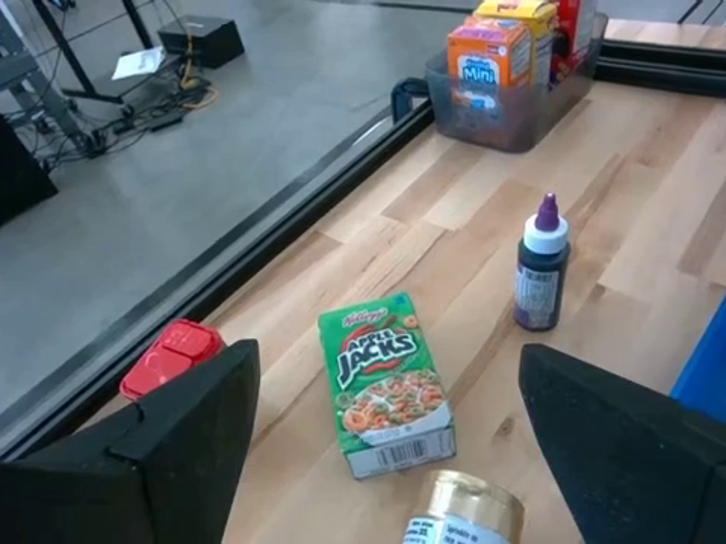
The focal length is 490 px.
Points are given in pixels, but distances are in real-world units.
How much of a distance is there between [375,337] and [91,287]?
189.0 cm

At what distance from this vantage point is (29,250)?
2.161m

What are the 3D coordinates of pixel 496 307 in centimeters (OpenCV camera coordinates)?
(11.0, 2.9, 40.9)

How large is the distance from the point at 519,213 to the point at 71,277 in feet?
6.603

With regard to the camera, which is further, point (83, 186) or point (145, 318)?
point (83, 186)

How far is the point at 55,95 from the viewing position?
2462 mm

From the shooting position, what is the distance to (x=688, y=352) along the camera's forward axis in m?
0.352

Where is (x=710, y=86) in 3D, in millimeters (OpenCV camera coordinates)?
(384, -205, 553)

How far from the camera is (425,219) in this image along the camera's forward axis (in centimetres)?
50.0

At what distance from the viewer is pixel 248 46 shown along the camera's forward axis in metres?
3.362

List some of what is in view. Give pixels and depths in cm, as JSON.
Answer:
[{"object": "green cereal box", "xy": [383, 380], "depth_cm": 33.1}]

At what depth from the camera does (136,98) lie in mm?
3025

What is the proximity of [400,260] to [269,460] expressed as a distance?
0.213 metres

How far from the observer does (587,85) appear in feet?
1.970

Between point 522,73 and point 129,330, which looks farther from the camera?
point 129,330

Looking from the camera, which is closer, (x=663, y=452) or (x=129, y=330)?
(x=663, y=452)

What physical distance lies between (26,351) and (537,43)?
192.5 centimetres

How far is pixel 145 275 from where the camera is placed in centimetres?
189.8
